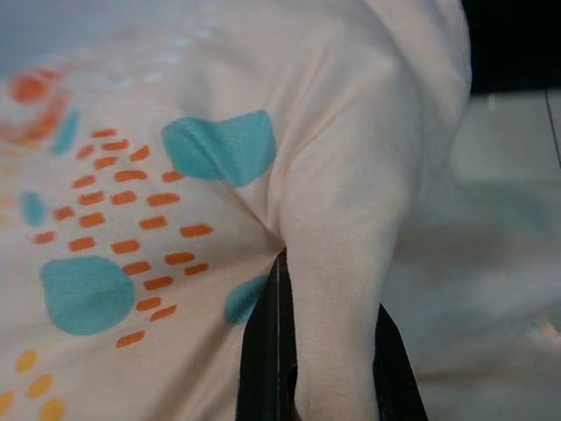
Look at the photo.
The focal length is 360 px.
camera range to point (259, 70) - 11.0 cm
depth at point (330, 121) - 9.0 cm
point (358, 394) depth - 6.3 cm
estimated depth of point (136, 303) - 10.0 cm
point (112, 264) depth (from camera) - 10.1 cm
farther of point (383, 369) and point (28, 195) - Point (28, 195)
